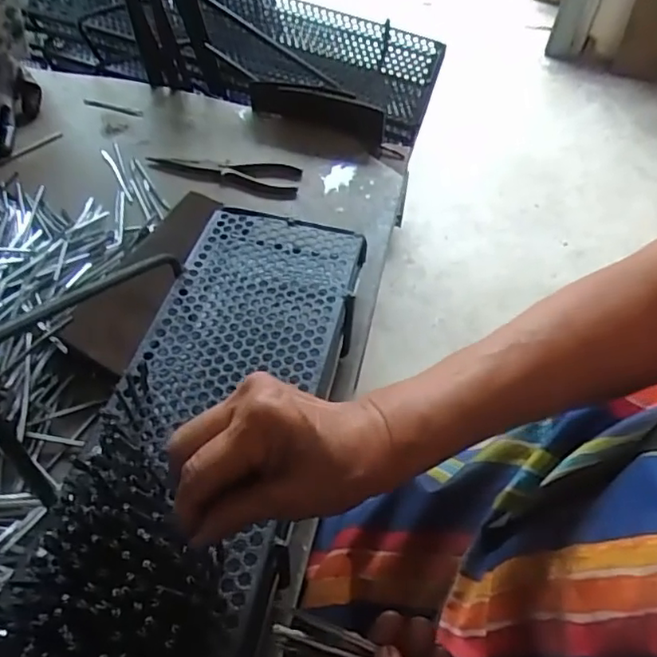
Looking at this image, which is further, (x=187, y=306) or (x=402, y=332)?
(x=402, y=332)

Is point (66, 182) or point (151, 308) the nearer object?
point (151, 308)

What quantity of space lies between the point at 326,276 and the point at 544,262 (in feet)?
3.486

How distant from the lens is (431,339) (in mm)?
1240

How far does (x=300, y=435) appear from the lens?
0.287 m

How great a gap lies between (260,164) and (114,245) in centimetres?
21.2

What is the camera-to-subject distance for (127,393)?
440mm

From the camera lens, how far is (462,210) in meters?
1.537

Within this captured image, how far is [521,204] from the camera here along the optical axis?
5.200 feet

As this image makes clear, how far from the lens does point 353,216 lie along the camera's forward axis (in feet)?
2.301

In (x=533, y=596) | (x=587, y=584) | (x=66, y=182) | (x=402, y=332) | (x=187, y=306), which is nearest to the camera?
(x=587, y=584)

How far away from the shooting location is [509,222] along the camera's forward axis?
1.537 m

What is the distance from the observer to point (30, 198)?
2.259 feet

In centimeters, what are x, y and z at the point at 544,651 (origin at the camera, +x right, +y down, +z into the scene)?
(10.5, 15.6, 29.2)

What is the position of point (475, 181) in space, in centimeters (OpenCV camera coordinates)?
(42.3, -42.4, 172.3)

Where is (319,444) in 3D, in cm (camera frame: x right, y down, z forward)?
(-0.4, 5.6, 29.0)

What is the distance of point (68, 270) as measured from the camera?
23.86 inches

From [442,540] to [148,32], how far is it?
73.8cm

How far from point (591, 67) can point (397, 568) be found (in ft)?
7.145

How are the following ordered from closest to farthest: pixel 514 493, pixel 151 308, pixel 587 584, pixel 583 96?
pixel 587 584 → pixel 514 493 → pixel 151 308 → pixel 583 96

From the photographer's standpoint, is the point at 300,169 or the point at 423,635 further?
the point at 300,169

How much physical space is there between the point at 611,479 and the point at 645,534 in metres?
0.053

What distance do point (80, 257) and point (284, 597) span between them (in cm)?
39.8
